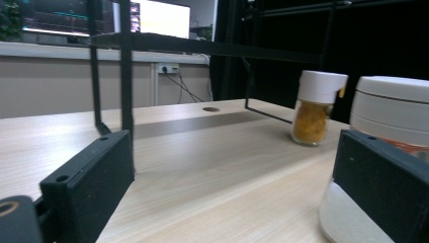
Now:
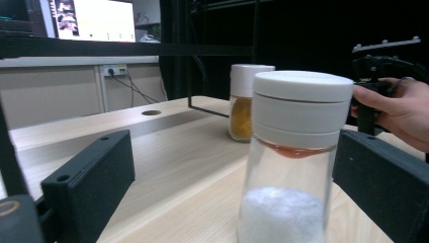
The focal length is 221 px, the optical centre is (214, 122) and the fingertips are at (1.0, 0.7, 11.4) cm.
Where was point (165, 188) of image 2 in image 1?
[229, 176]
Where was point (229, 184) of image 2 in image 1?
[298, 180]
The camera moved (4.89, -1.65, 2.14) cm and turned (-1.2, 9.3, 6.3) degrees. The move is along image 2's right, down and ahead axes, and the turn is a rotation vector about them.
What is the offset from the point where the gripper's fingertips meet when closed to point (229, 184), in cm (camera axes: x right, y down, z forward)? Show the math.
In image 1: (298, 180)
Lens distortion: small
With the camera's turn undone = (298, 180) rotated by (1.2, -9.3, -6.3) degrees = (264, 165)
Parallax in x = 264 - 229 = 35 px
Pixels from centre = 264 - 214 = 50 px
Depth = (focal length · move right - pixels from centre · move ahead) / parallax = (221 · 4.89 - 50 · 2.14) / 35 = (1080.69 - 107) / 35 = 973.69 / 35 = 27.8 cm
Right of the camera = (x - centre x) · depth / focal length = (229 - 214) · 27.8 / 221 = 1.9 cm
Down from the camera = (y - centre y) · depth / focal length = (184 - 122) · 27.8 / 221 = 7.8 cm
From the fingertips = (right, down, depth) - fingertips = (1.9, 7.8, 27.8) - (1.0, 0.7, 11.4) = (0.9, 7.1, 16.4) cm
Would the fingertips close on that exact spot? no
